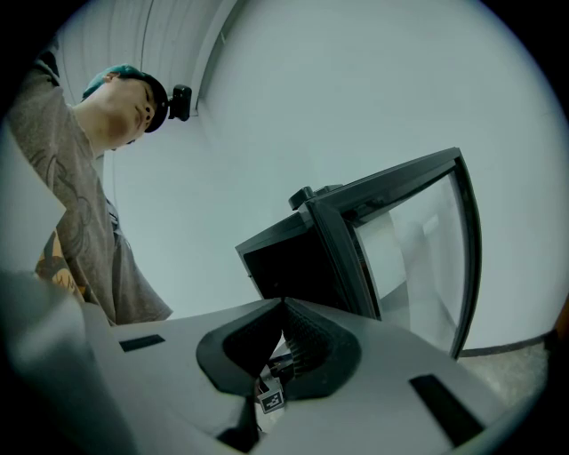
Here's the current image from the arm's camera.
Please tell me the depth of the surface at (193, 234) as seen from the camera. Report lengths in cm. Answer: Approx. 85.9 cm.
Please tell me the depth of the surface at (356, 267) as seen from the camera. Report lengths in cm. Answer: Approx. 10.8 cm.
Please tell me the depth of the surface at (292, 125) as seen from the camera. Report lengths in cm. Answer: Approx. 57.8 cm.
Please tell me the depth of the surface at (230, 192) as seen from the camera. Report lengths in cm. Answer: Approx. 99.5 cm.
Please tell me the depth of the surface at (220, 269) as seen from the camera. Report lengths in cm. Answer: Approx. 90.8 cm.
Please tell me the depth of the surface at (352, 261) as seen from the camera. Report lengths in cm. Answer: Approx. 10.8 cm.
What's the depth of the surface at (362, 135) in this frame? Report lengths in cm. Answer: Approx. 42.0 cm.
